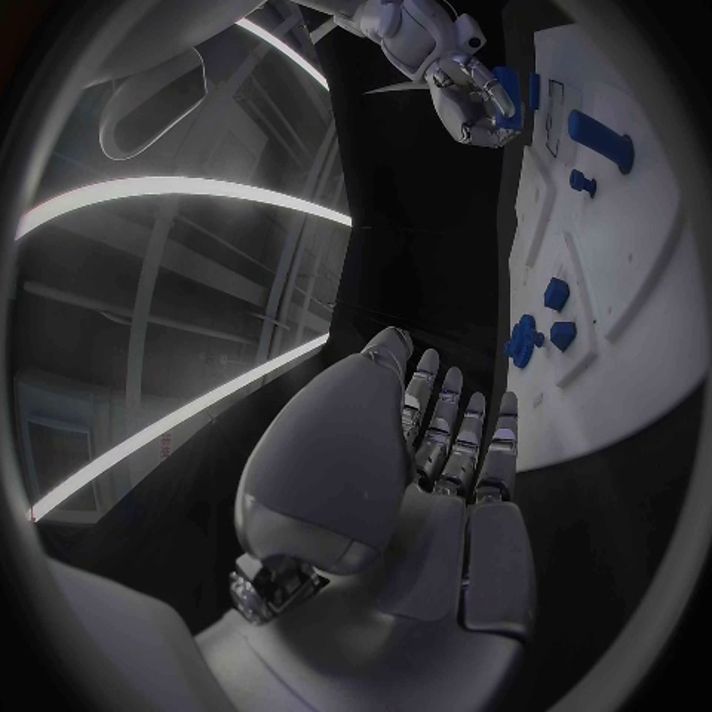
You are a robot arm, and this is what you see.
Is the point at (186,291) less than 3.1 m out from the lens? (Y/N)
Y
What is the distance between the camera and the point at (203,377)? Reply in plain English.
In camera coordinates, the point at (203,377) has a depth of 2.01 m.
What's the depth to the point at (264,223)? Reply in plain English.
Judging by eye, the point at (264,223) is 2.04 m from the camera.
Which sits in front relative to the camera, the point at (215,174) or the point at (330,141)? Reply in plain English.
Depth-wise, of the point at (215,174) and the point at (330,141), the nearer is the point at (215,174).
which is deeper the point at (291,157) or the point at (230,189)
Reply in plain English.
Of the point at (291,157) and the point at (230,189), the camera is farther from the point at (291,157).
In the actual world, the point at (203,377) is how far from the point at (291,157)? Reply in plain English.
The estimated distance from the point at (291,157) to the point at (203,377) is 2.45 m.
